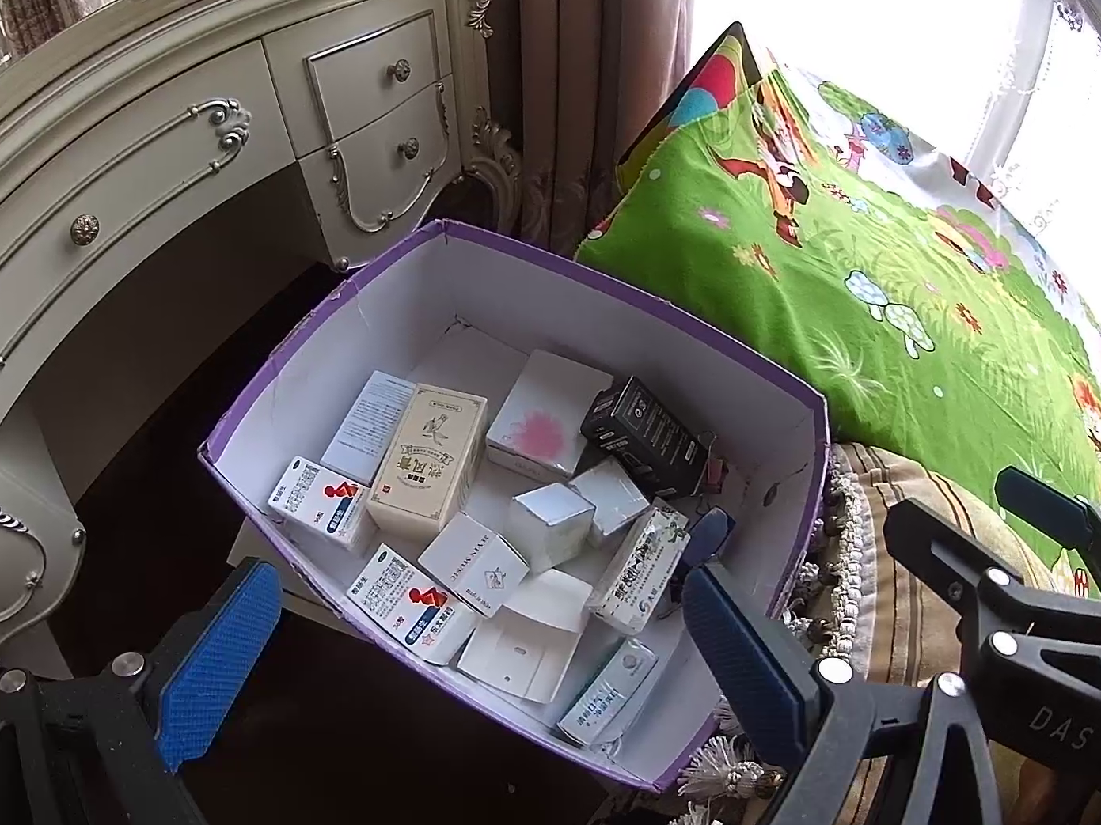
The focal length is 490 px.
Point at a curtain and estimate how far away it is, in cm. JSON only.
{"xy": [584, 32], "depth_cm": 50.7}
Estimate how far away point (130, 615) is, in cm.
76.5
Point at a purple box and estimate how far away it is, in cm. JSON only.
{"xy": [299, 349], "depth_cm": 29.5}
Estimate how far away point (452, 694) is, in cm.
18.0
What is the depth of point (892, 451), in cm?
23.3
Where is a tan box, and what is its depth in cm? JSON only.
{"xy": [427, 467], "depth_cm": 30.4}
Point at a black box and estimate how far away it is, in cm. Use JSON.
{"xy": [643, 436], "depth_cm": 29.7}
